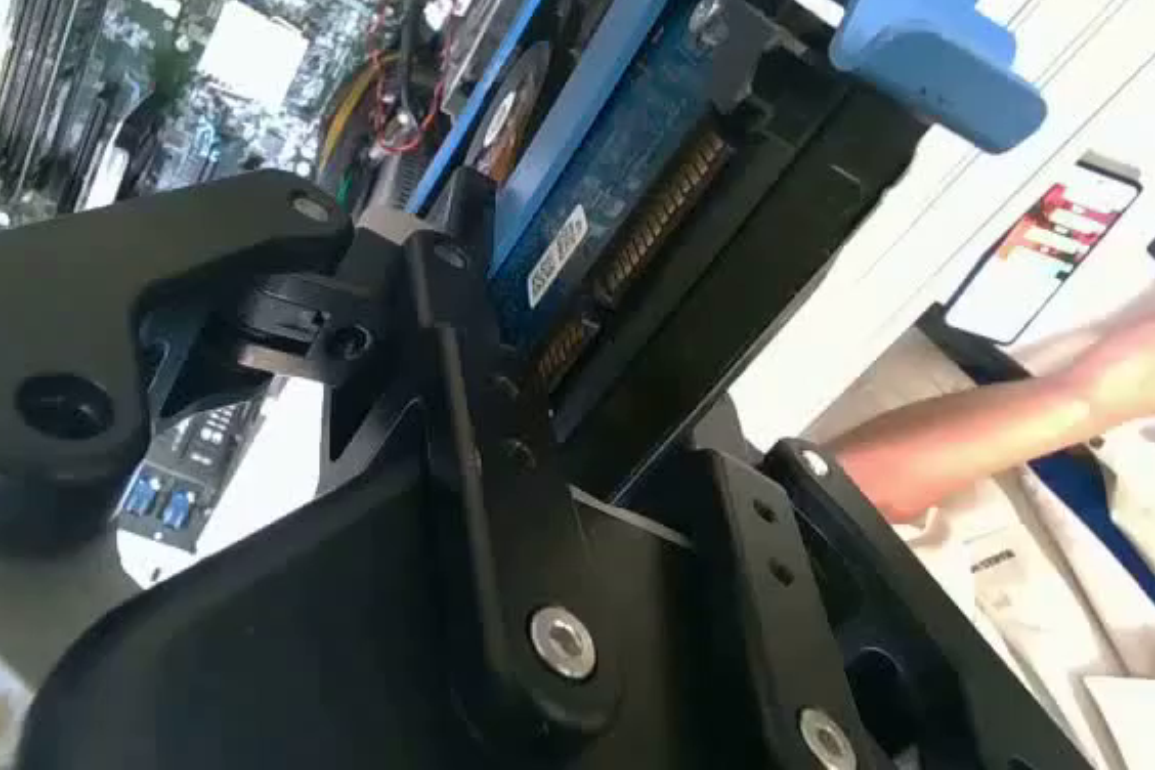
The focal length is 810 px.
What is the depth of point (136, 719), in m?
0.051
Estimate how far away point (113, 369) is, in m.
0.069
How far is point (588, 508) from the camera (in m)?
0.090
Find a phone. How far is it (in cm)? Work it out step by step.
Position in the image: (1074, 244)
Endpoints: (974, 332), (1102, 172)
Size in pixels = sqrt((1102 - 974)^2 + (332 - 172)^2) = 205 px
Actual size ≈ 15.7 cm
Distance = focal length * actual size / size in pixels = 810 * 15.7 / 205 = 62.0 cm
